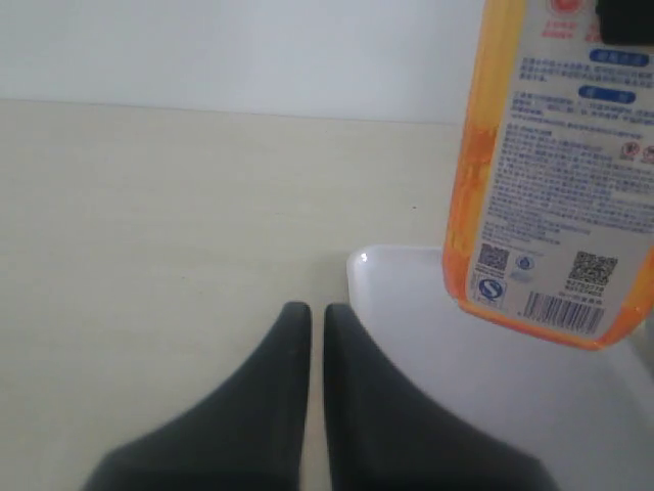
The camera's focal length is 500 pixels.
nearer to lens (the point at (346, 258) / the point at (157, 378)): the point at (157, 378)
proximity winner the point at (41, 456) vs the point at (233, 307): the point at (41, 456)
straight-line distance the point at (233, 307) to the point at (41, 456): 14.5 centimetres
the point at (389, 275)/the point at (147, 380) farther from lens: the point at (389, 275)
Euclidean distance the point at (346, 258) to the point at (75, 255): 22.0 centimetres
